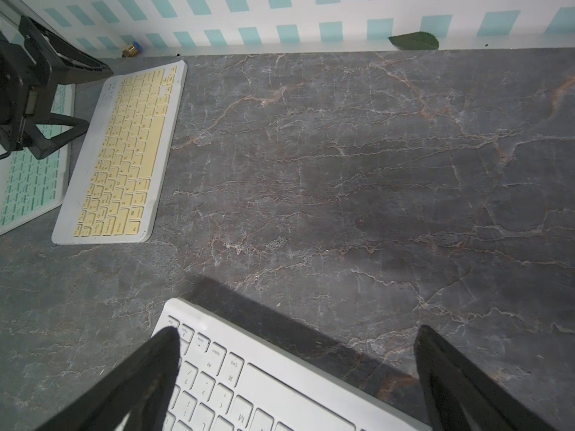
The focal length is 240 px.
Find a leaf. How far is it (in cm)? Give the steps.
Location: (414, 41)
Edge pixels: (390, 41), (437, 40)
Span in pixels = sqrt((437 - 390)^2 + (41 - 40)^2) = 47 px
Real span: about 5.3 cm
Depth = focal length * real span / span in pixels = 240 * 5.3 / 47 = 27.1 cm
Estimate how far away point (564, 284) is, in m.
0.17
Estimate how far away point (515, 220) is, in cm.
19.0
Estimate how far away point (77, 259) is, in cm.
29.1
